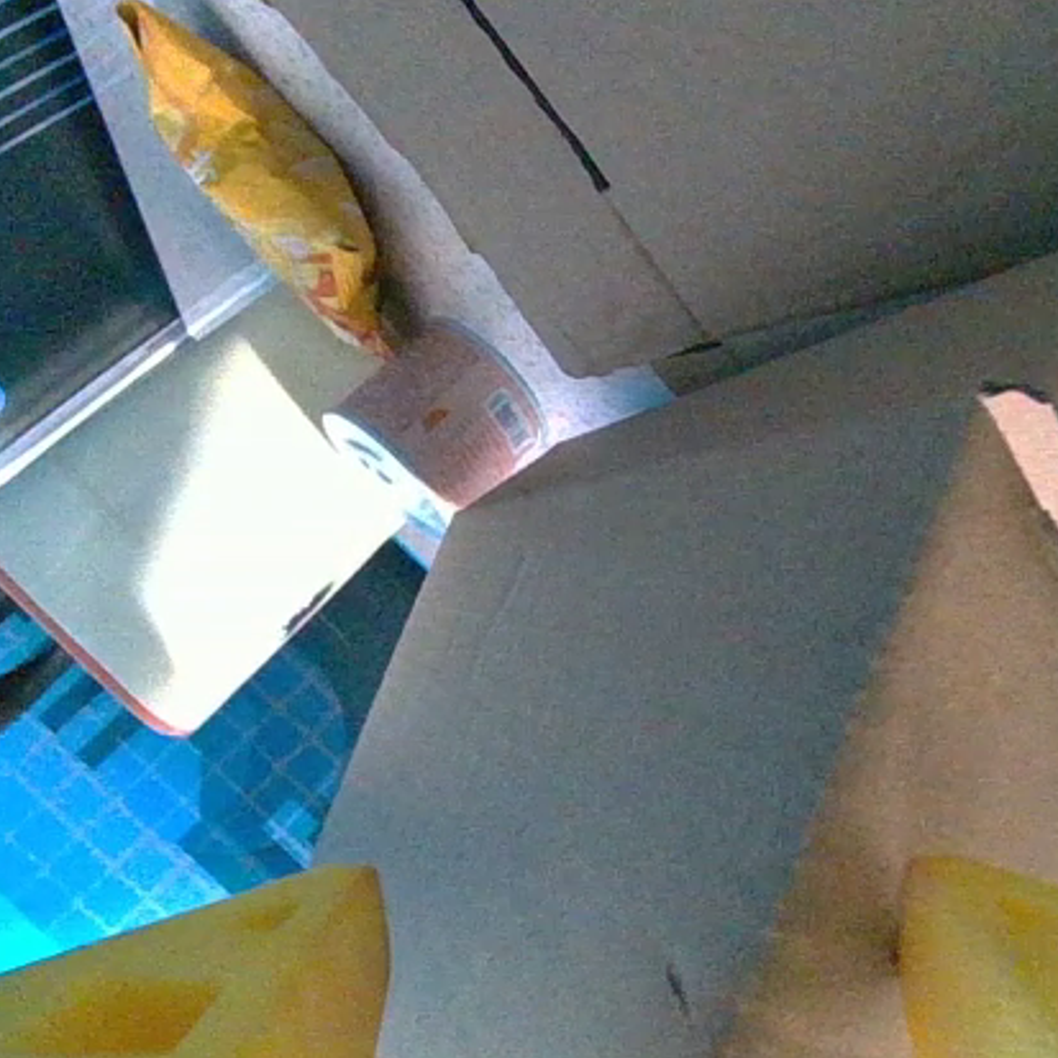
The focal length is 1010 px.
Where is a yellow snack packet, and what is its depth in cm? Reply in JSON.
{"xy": [257, 160], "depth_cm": 36.4}
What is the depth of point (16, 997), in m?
0.067
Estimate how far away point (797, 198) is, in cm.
22.8
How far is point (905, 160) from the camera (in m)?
0.199
